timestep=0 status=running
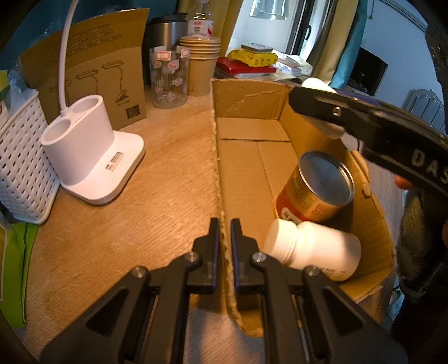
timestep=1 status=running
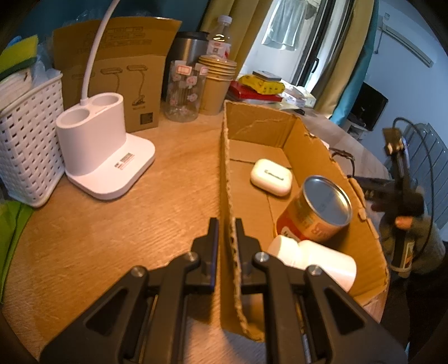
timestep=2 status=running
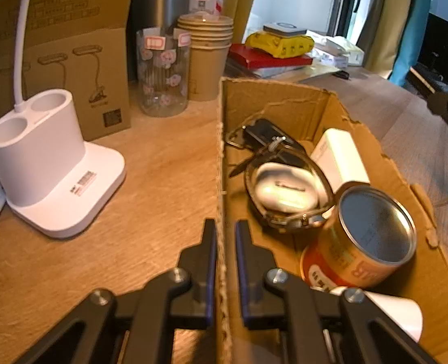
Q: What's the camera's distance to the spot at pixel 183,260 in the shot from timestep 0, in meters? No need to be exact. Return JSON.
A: {"result_m": 0.07}
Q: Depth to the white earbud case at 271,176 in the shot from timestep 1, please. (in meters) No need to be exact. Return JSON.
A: {"result_m": 0.20}
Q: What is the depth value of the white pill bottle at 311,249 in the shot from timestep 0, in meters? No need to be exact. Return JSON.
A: {"result_m": 0.10}
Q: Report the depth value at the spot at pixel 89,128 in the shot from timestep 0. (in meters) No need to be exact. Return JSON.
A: {"result_m": 0.13}
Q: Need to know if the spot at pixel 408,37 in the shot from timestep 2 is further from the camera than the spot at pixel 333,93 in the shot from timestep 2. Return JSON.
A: {"result": true}
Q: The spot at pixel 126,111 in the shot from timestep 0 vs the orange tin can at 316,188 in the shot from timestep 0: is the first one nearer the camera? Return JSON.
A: {"result": false}
